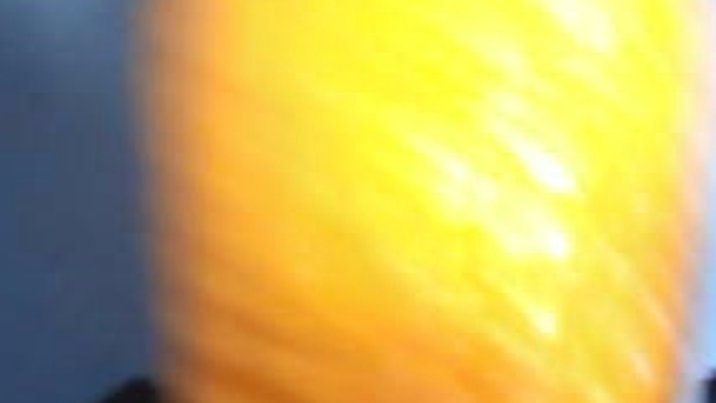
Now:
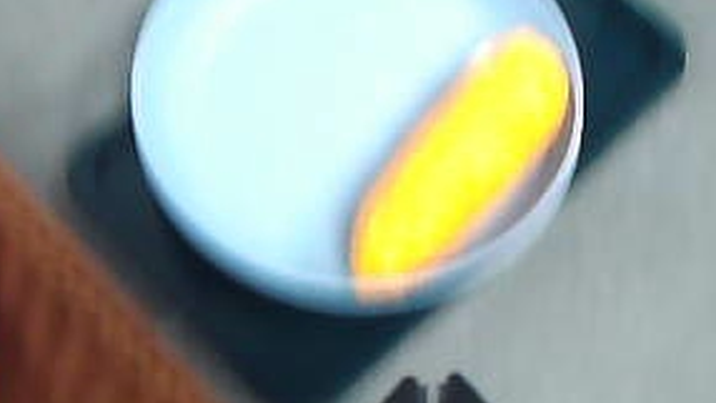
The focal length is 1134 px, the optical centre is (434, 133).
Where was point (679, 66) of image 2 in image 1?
out of view
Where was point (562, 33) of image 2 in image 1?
out of view
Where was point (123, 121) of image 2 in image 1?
out of view
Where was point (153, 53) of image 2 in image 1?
out of view
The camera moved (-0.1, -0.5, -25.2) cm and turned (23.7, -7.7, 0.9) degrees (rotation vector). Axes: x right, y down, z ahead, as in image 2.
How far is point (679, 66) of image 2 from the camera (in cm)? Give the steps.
In image 1: out of view, so can't triangulate
Depth by eye ≈ 56.1 cm
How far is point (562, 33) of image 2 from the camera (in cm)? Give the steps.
In image 1: out of view, so can't triangulate
Depth by eye ≈ 54.7 cm
